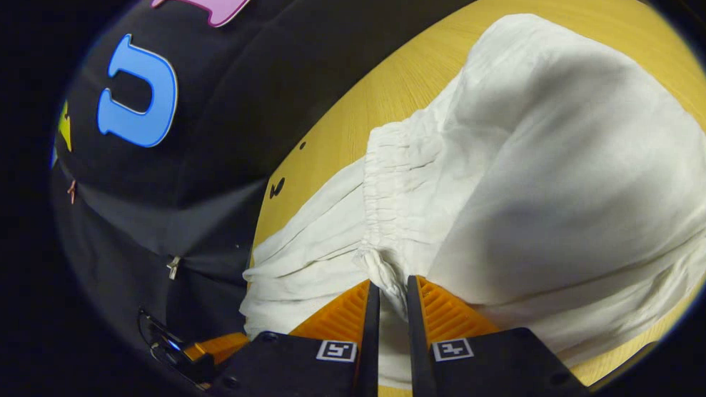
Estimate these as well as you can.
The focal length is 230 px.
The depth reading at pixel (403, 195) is one hundred seventy-eight millimetres.
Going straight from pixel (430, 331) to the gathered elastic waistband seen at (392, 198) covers one hundred twenty-two millimetres.
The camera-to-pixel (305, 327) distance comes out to ninety millimetres.
